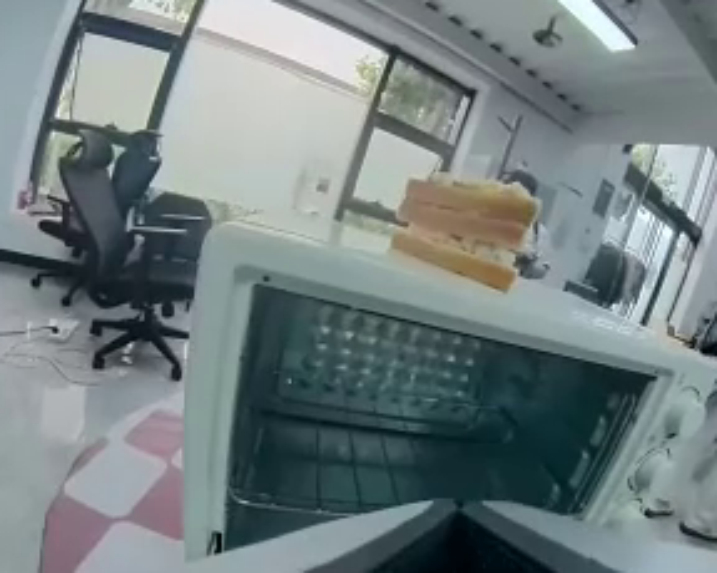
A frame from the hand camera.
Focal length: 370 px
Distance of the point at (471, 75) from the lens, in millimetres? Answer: Around 3170 millimetres.
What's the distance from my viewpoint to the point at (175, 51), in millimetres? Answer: It's about 2693 millimetres away.
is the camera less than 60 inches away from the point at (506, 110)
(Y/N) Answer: N.
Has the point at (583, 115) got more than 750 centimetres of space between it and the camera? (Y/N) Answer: N.
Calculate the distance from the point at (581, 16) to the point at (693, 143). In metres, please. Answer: That's roughly 1.729 metres.
